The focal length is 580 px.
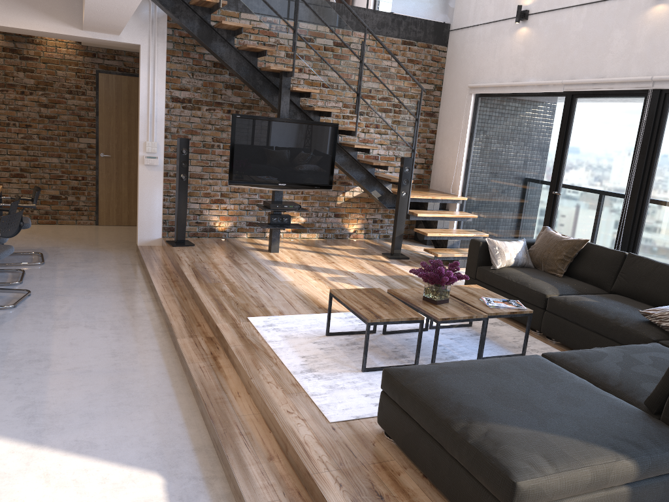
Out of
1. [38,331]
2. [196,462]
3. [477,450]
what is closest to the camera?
[477,450]

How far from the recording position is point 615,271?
15.9ft

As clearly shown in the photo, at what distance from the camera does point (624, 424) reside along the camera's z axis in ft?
8.05

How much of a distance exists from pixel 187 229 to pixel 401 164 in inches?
106

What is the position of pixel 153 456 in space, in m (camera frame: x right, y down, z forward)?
(-0.90, 0.98, 2.90)

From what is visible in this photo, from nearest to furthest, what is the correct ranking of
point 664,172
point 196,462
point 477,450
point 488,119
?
point 477,450, point 196,462, point 664,172, point 488,119

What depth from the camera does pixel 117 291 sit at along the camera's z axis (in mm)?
5417

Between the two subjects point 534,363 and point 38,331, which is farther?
point 38,331

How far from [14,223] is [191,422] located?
264 cm

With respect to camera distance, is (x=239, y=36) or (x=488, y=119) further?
(x=488, y=119)

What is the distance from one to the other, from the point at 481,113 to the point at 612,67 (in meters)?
2.01

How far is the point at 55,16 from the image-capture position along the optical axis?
5974mm

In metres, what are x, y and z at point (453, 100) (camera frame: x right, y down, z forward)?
(1.58, -2.13, 7.73)

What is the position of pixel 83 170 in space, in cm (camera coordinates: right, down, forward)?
(-348, -123, 804)

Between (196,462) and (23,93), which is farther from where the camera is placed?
(23,93)

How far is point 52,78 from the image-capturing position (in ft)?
25.0

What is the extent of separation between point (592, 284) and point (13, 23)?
611 cm

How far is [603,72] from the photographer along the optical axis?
552cm

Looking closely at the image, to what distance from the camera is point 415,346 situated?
13.6 ft

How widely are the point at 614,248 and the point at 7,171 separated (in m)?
7.40

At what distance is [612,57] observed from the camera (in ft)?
17.8

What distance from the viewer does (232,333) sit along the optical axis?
4.09 metres

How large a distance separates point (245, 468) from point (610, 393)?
1814 millimetres
